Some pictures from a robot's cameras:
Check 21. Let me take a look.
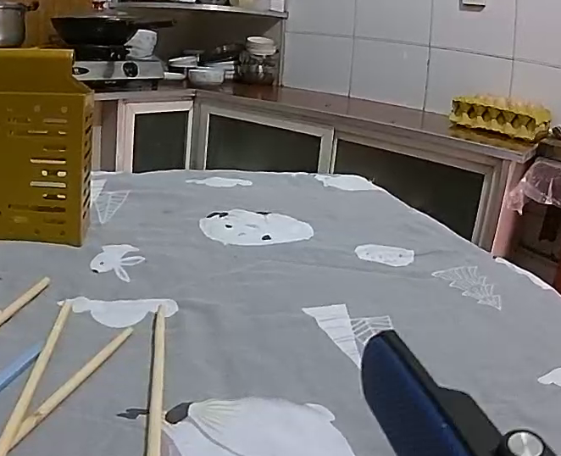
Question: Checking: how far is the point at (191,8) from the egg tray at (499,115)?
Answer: Roughly 1.22 meters.

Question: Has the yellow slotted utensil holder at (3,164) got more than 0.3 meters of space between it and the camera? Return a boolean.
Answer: True

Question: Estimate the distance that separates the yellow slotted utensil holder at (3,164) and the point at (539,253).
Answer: Roughly 1.66 meters.

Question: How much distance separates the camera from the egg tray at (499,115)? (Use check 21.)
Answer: Roughly 1.44 meters.

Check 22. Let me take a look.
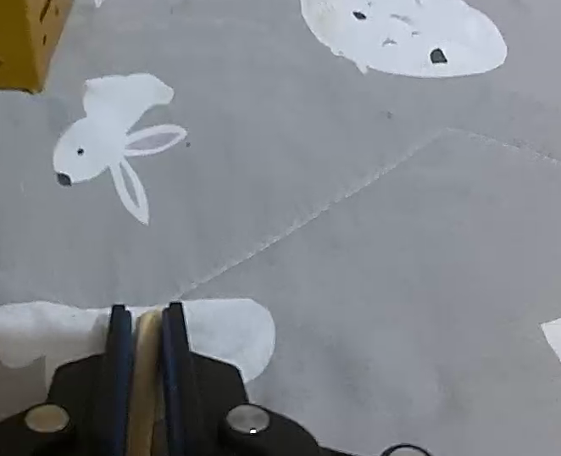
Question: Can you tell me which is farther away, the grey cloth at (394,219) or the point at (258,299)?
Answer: The grey cloth at (394,219).

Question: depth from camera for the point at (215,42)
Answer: Roughly 0.20 meters.

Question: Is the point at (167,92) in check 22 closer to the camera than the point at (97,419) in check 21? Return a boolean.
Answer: True

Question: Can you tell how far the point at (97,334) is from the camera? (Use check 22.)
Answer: Roughly 0.12 meters.

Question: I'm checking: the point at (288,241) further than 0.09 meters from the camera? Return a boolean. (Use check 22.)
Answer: True

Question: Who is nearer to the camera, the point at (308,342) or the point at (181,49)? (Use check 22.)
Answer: The point at (308,342).

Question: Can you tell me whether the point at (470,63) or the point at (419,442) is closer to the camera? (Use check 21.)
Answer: The point at (419,442).

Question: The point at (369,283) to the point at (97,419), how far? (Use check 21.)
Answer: Roughly 0.25 meters.

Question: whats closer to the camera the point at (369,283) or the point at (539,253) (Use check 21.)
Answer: The point at (369,283).

